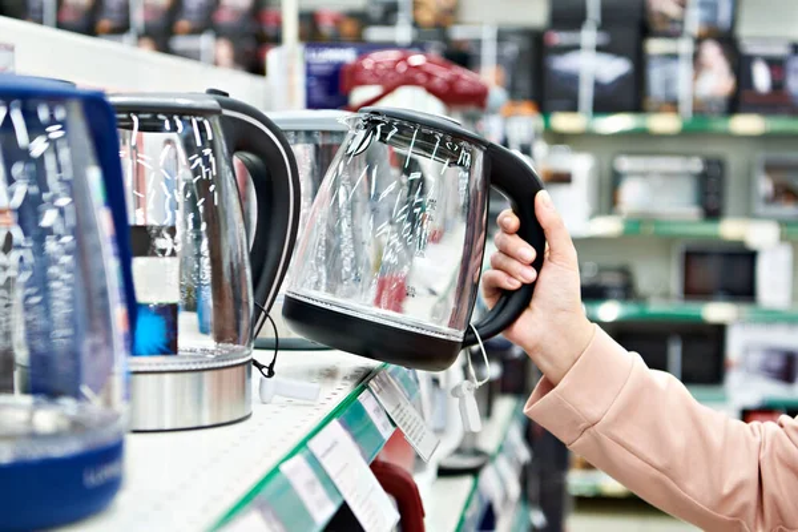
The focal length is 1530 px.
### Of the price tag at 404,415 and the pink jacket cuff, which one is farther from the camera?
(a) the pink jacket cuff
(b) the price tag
(a) the pink jacket cuff

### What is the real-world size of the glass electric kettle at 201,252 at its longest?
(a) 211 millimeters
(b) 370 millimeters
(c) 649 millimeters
(a) 211 millimeters

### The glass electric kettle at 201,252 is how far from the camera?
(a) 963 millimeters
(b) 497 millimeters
(a) 963 millimeters

